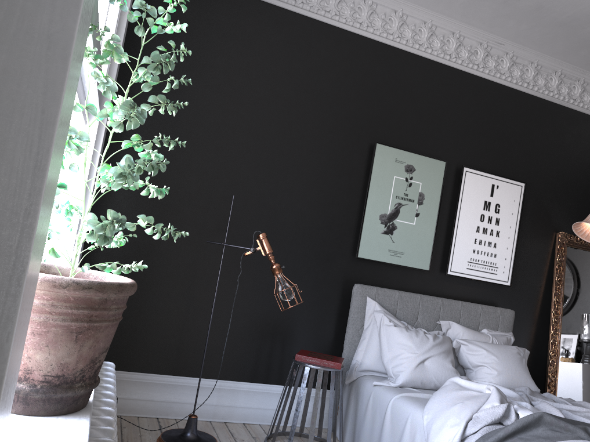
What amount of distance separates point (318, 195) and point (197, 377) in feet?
6.05

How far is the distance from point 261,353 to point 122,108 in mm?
3410

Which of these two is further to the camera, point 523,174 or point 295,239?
point 523,174

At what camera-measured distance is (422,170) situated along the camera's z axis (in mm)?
4847

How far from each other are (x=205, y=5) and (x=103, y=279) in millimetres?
3357

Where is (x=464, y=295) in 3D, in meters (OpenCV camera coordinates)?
(1.66, 0.73, 5.04)

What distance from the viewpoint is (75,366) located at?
125cm

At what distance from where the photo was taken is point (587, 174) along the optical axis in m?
5.61

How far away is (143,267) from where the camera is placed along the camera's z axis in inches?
58.1

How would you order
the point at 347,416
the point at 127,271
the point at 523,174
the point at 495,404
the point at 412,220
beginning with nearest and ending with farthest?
the point at 127,271 → the point at 495,404 → the point at 347,416 → the point at 412,220 → the point at 523,174

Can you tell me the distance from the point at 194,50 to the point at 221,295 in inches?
79.2

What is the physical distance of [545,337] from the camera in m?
5.37

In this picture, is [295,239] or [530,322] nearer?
[295,239]

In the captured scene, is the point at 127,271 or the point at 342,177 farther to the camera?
the point at 342,177

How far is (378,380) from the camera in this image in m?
4.03

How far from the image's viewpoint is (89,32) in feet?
4.36

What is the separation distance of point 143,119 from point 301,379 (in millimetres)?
3619

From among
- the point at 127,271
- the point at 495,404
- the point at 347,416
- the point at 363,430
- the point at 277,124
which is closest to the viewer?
the point at 127,271

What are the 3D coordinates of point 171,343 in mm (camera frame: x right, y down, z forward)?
(-987, 981, 4090)

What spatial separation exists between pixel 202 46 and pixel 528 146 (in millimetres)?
3420

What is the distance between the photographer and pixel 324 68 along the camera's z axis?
458 centimetres

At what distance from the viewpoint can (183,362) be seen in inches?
162

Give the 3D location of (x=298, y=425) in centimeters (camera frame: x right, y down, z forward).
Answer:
(3, 176, 439)
